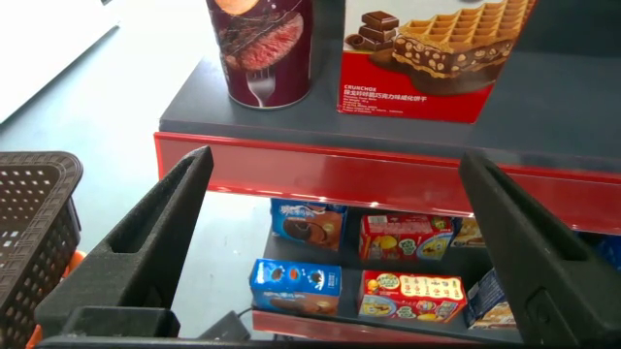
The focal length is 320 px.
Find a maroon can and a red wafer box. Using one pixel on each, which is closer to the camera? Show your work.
Maroon can: pixel (262, 27), depth ≈ 19.3 cm
Red wafer box: pixel (402, 296), depth ≈ 46.0 cm
Compare the depths: 19.3 < 46.0
Closer to the camera: maroon can
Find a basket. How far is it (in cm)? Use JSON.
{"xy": [40, 174], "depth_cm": 28.3}
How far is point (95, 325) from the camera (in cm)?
6.0
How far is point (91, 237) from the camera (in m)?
1.145
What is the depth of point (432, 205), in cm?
22.1
